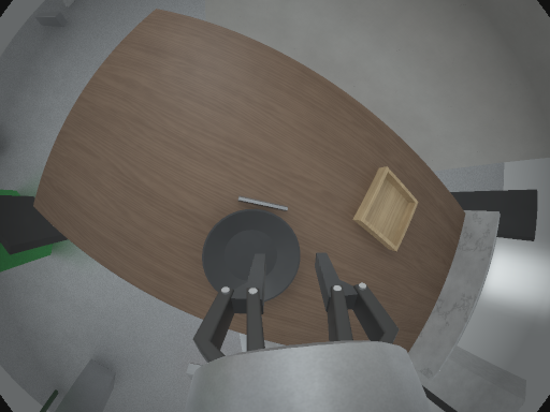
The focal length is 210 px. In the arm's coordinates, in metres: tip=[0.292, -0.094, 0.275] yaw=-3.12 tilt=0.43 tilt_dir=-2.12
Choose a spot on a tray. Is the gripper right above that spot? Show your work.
Tray: pixel (387, 209)
Going straight down, the gripper lands at: (253, 228)
Gap right in the picture ≈ 0.286 m
Gap up in the picture ≈ 0.025 m
Picture right, in the arm's axes = (cos(yaw), sin(yaw)) = (cos(-3.12), sin(-3.12)) = (-1.000, -0.022)
Picture up, in the arm's axes = (-sin(yaw), cos(yaw)) = (0.022, -1.000)
Move = gap right × picture right + gap up × picture up = 0.286 × (-1.000, -0.022) + 0.025 × (0.022, -1.000) = (-0.285, -0.031) m
Target = tip + move = (0.292, -0.094) + (-0.285, -0.031) = (0.007, -0.125) m
Length of the move = √((-0.285)² + (-0.031)²) = 0.287 m
Lined up (within 0.02 m)? 0.287 ≥ 0.02, so no
